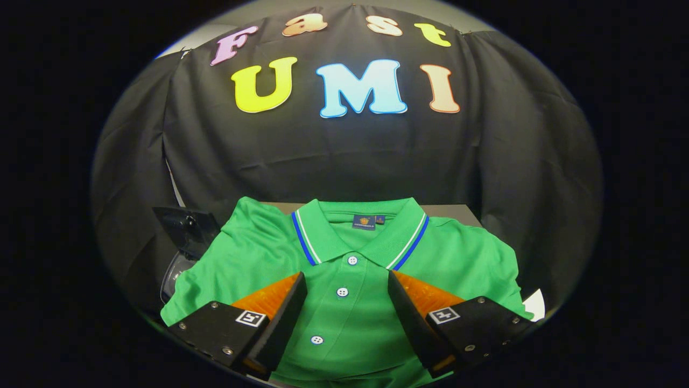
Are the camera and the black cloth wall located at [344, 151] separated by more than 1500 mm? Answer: no
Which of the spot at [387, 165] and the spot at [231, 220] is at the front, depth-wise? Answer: spot at [231, 220]
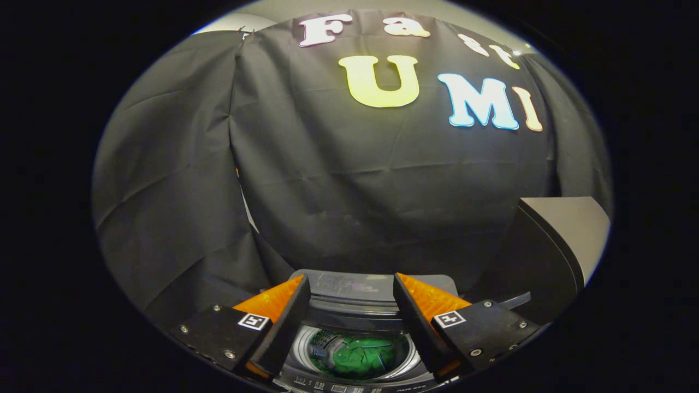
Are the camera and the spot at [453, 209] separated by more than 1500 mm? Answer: no
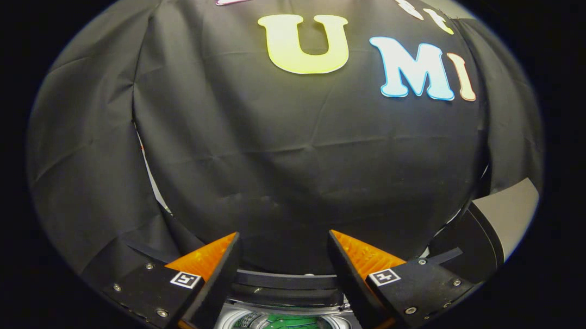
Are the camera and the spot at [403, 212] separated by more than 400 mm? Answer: yes
